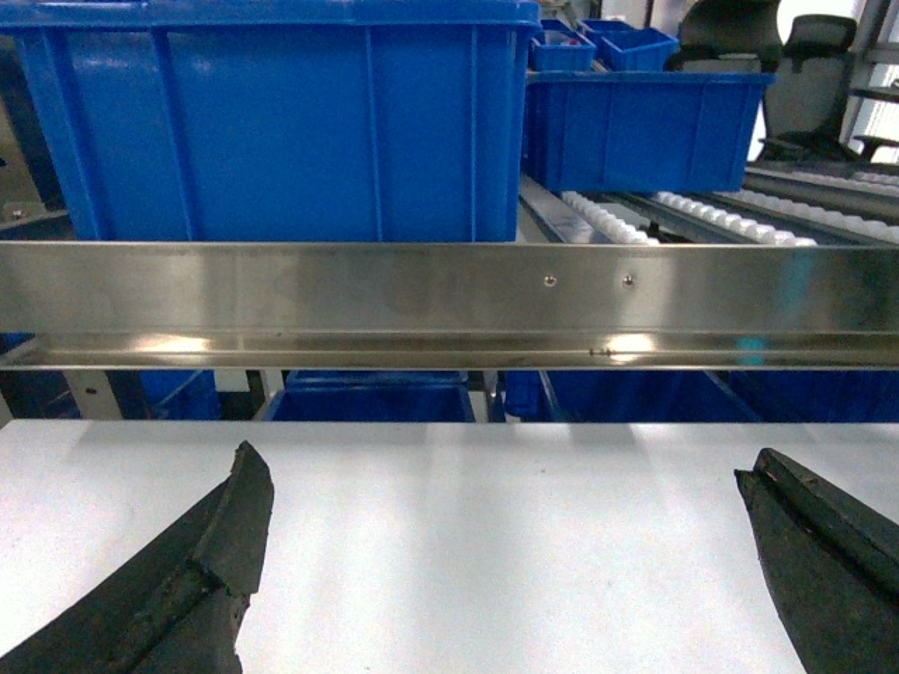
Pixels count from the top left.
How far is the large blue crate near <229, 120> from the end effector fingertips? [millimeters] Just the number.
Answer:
364
